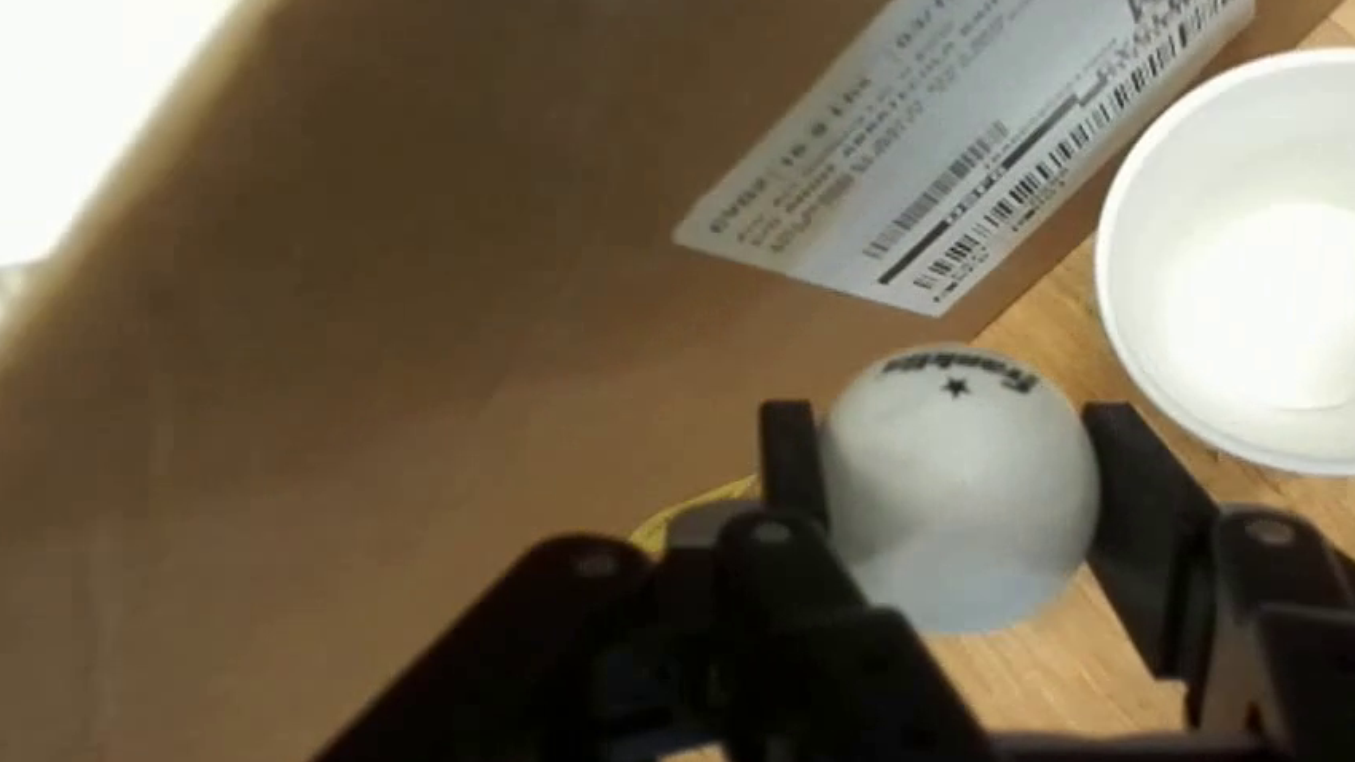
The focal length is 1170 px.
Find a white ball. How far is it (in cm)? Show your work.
Pixel: (958, 458)
Edge pixels: (946, 347), (979, 630)
Size in the image = √((979 - 946)² + (630 - 347)²) = 285 px
Actual size ≈ 3.9 cm
Distance from the camera = focal length · actual size / size in the image = 1170 · 3.9 / 285 = 16.0 cm
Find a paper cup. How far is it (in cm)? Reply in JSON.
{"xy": [1341, 267], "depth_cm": 31.1}
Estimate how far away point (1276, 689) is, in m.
0.094
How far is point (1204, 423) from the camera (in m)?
0.252
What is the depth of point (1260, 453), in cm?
24.2
